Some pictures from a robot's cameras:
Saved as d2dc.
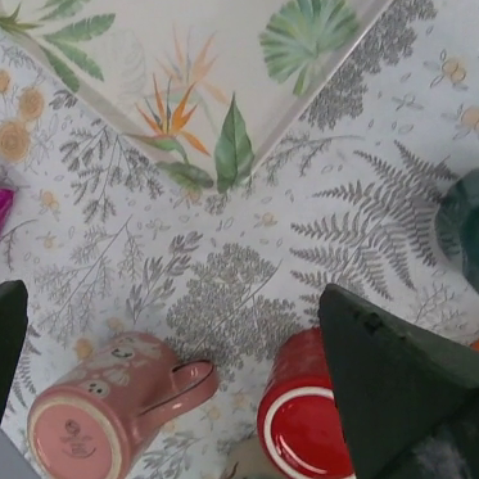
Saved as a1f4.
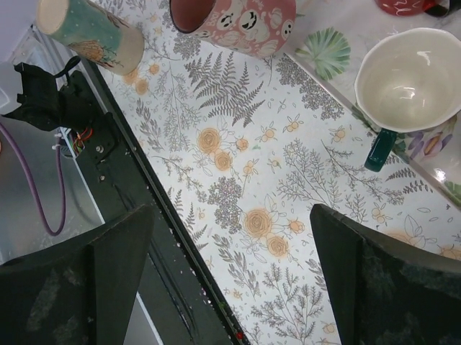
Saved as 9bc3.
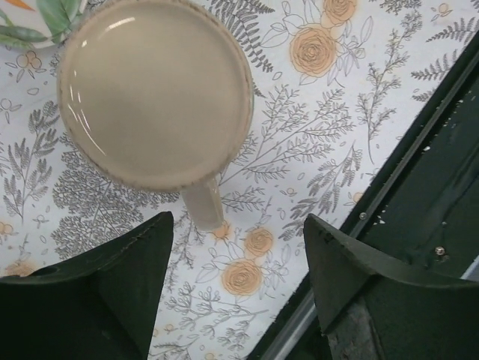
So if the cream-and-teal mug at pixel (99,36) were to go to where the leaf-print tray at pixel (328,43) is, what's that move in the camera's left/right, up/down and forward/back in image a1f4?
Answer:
Right 13.0 inches / down 1.7 inches / back 2.7 inches
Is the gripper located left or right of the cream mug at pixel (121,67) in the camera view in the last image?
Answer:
Right
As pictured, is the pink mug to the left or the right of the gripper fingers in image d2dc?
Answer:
Left
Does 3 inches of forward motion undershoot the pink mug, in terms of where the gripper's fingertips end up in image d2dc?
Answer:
No
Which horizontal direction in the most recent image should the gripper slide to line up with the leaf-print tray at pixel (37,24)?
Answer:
Left
